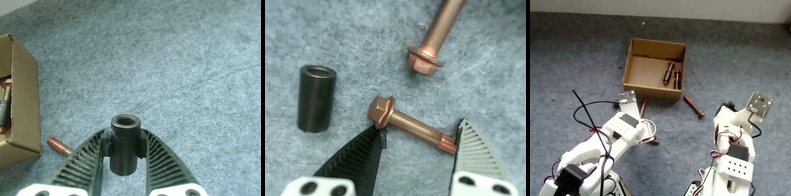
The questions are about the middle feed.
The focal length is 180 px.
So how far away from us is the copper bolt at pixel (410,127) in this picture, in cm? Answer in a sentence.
The copper bolt at pixel (410,127) lies at roughly 11.1 centimeters from the camera.

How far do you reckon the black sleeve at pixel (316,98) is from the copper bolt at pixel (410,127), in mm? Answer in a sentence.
The actual distance between the black sleeve at pixel (316,98) and the copper bolt at pixel (410,127) is close to 55 millimeters.

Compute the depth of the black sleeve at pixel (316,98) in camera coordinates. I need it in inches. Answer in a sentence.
From the viewpoint of this photo, the black sleeve at pixel (316,98) is 3.7 inches away.

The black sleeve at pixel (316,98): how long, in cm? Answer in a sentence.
End to end, the black sleeve at pixel (316,98) spans about 3.7 centimeters.

